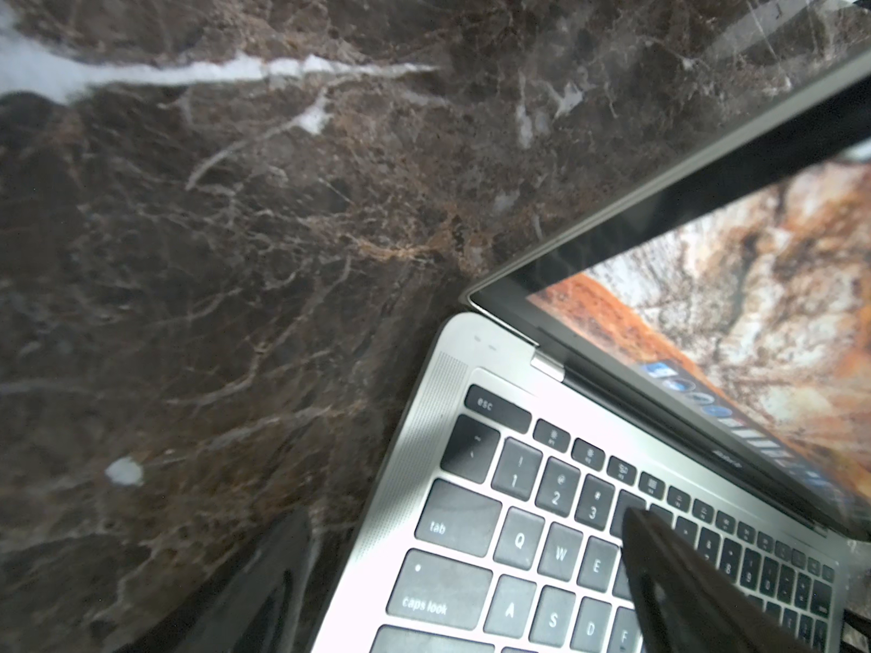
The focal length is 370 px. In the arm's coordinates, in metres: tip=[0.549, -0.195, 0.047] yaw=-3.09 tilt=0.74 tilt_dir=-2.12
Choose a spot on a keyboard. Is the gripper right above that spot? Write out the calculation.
Keyboard: at (537, 504)
Where the gripper would land: (442, 505)
Gap right in the image ≈ 0.034 m
Gap up in the image ≈ -0.005 m
Image right, in the arm's axes = (cos(yaw), sin(yaw)) = (cos(-3.09), sin(-3.09)) = (-0.999, -0.052)
Image up, in the arm's axes = (-sin(yaw), cos(yaw)) = (0.052, -0.999)
Move = gap right · image right + gap up · image up = 0.034 · (-0.999, -0.052) + (-0.005) · (0.052, -0.999) = (-0.034, 0.003) m
Target = tip + move = (0.549, -0.195) + (-0.034, 0.003) = (0.515, -0.192) m
Distance to move = √((-0.034)² + 0.003²) = 0.034 m
Lined up (within 0.02 m)? 0.034 ≥ 0.02, so no
